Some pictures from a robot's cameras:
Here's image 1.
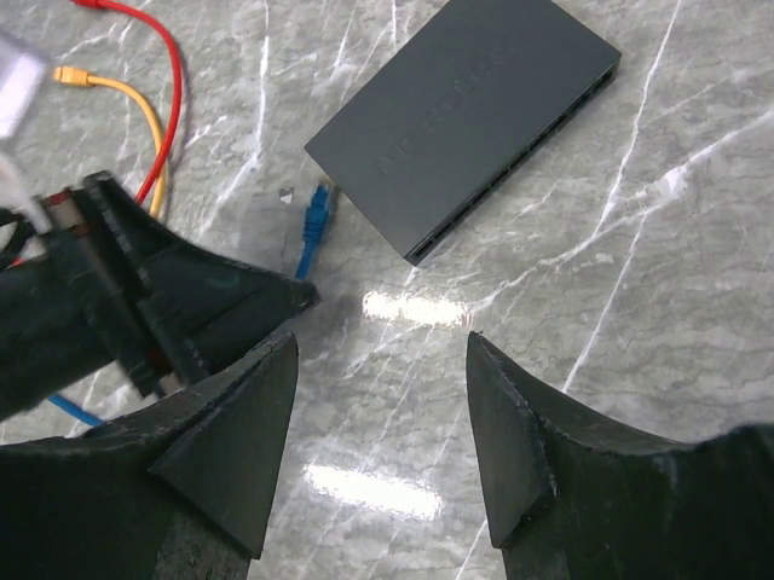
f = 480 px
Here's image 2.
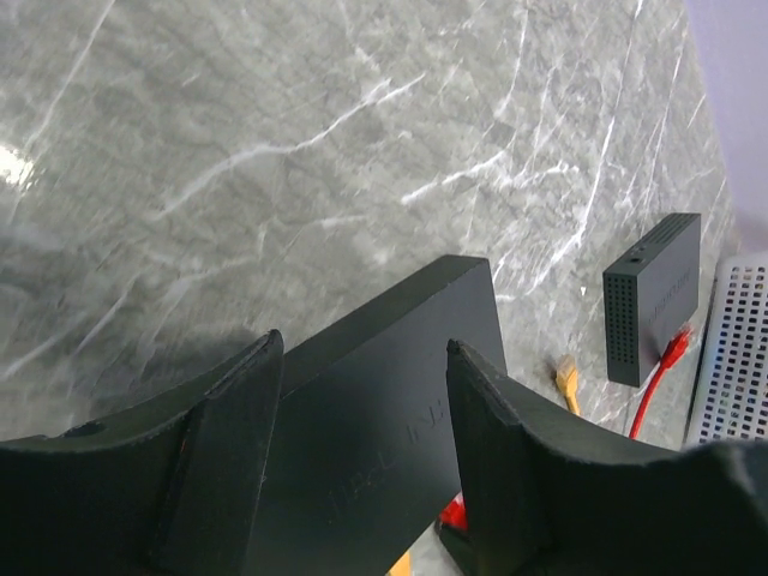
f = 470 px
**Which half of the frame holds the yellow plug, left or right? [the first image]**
left

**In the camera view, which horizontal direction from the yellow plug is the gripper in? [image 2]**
left

